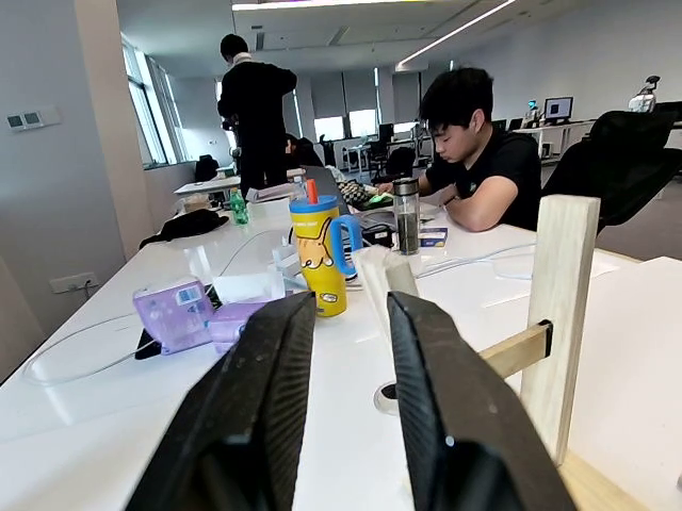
Please tell me the depth of the spot at pixel [616, 393] as seen from the camera. In cm, please. Answer in JSON. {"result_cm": 35.7}
Using depth, how far is the spot at pixel [616, 393] from the spot at pixel [49, 481]? In cm, please. Answer in JSON. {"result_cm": 62.4}
Compute the depth of the spot at pixel [513, 392] in camera coordinates. In cm, please. Answer in JSON. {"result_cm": 6.0}
camera to the spot at pixel [558, 325] distance pls
In cm, please. Answer in JSON. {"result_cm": 25.2}
